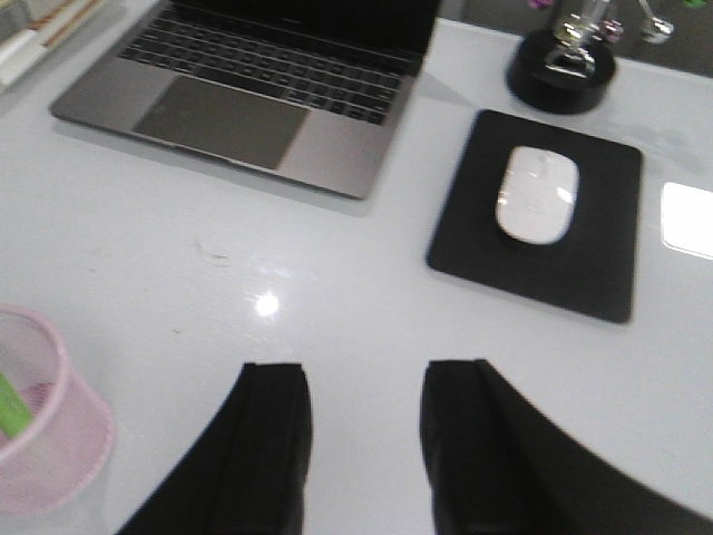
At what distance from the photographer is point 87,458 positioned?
316 millimetres

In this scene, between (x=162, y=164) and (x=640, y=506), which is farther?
(x=162, y=164)

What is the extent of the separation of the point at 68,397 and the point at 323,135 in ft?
1.018

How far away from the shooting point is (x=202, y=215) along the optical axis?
45.0 cm

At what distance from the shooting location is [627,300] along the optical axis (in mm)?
430

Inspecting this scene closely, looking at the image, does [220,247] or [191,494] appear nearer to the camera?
[191,494]

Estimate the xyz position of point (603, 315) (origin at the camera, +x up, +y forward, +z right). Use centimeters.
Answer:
(-4.7, 42.0, 19.0)

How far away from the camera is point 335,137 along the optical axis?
0.500 m

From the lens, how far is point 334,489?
0.337 m

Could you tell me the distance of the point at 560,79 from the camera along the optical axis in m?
0.539

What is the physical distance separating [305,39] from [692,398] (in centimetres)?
47.7

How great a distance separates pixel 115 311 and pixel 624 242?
0.406 metres

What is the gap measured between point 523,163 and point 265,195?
22.4 centimetres

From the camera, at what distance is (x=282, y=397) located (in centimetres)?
9.8

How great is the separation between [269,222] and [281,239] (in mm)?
20

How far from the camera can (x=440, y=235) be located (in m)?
0.453

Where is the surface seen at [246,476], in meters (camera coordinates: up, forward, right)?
(-0.031, 0.077, -0.015)

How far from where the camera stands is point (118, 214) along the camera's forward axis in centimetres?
44.5

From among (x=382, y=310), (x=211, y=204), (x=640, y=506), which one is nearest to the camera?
(x=640, y=506)

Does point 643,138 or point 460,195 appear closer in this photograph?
point 460,195

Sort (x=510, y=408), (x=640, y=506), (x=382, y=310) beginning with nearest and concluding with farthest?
(x=640, y=506)
(x=510, y=408)
(x=382, y=310)

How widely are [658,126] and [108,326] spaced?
53.8 cm

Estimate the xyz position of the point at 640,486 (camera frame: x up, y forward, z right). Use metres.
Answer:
(-0.030, 0.072, 0.037)
